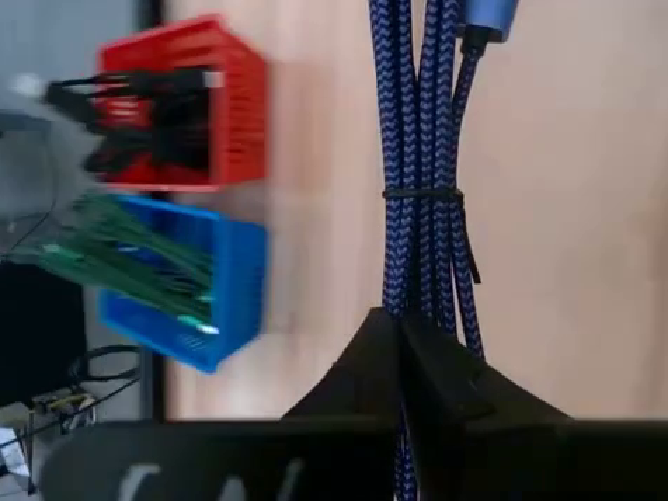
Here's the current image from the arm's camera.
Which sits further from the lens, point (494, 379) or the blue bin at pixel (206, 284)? The blue bin at pixel (206, 284).
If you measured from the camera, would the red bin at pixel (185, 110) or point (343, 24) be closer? Point (343, 24).
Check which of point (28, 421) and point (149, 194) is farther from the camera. Point (28, 421).
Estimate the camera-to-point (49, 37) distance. 227.6 centimetres.
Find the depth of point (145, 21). 39.1 centimetres.
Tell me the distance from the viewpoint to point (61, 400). 231.6 centimetres.
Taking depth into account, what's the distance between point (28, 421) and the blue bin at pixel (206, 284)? 273.1 centimetres.
